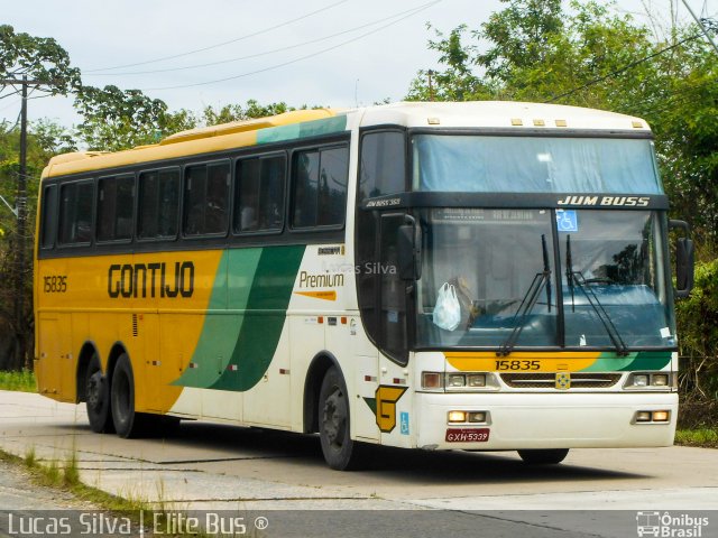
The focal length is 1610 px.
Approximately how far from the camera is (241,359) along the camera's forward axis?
17938 mm

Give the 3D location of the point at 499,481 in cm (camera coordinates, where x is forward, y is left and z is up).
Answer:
(1476, -129, -194)

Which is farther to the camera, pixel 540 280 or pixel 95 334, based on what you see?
pixel 95 334

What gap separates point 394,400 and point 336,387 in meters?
1.38

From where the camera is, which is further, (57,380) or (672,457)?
(57,380)

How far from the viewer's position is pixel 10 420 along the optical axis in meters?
24.8

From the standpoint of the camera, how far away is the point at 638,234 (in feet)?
49.2

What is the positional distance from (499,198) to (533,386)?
1719mm

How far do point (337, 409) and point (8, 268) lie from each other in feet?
137

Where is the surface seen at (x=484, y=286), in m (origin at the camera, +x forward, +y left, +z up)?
(14.31, -1.11, -0.15)

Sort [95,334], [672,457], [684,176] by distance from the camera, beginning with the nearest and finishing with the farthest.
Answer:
[672,457] < [95,334] < [684,176]

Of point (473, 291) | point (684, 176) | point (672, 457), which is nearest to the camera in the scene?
point (473, 291)

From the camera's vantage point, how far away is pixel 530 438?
46.5 feet

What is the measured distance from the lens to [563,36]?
164 ft

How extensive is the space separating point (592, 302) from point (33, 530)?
592 cm

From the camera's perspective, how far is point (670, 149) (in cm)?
3334

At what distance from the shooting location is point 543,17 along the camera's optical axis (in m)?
64.0

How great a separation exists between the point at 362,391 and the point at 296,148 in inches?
122

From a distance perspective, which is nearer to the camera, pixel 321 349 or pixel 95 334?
pixel 321 349

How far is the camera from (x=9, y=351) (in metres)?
63.3

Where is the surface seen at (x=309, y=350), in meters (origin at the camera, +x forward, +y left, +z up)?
(16.30, 0.50, -0.82)

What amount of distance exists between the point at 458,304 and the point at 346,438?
6.66ft

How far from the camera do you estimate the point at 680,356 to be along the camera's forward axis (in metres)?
21.7
